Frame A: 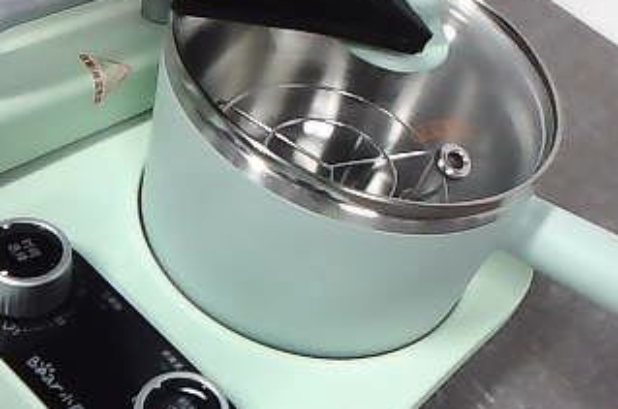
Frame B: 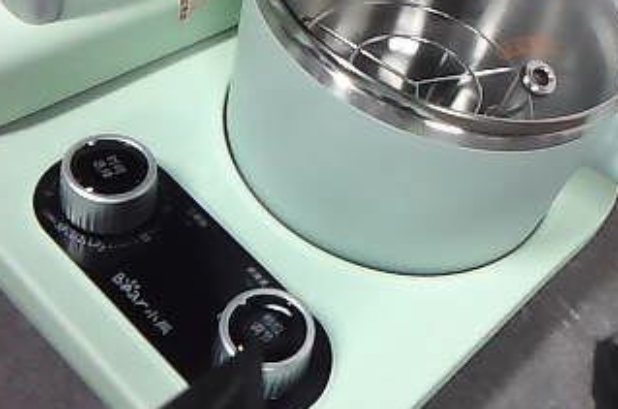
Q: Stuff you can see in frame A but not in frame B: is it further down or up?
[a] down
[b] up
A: [b]
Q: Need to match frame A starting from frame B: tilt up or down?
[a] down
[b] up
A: [b]
